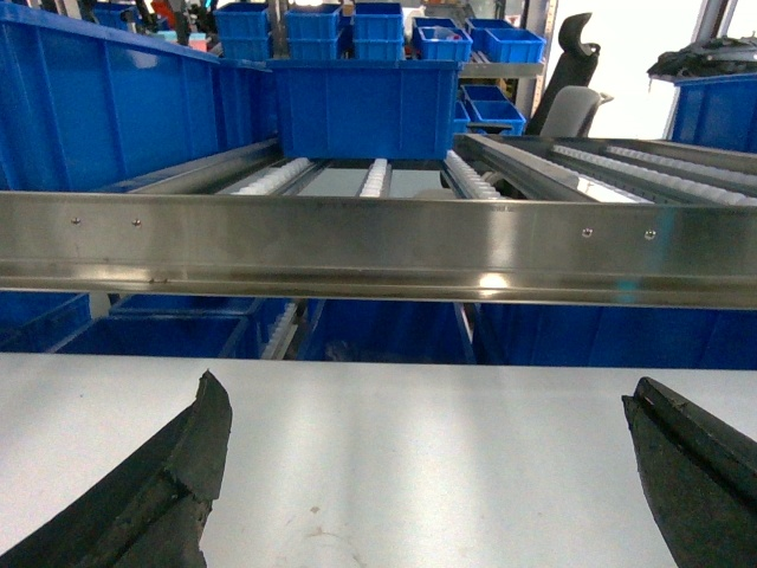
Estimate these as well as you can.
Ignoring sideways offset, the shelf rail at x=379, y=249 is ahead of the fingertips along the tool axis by 32.6 cm.
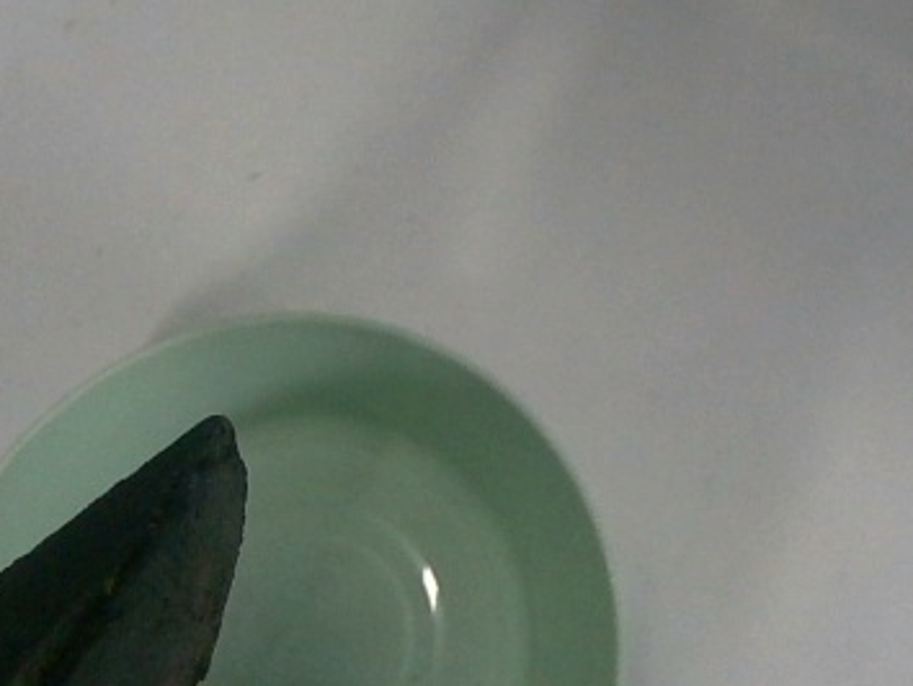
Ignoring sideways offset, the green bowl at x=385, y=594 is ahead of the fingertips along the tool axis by 7.7 cm.
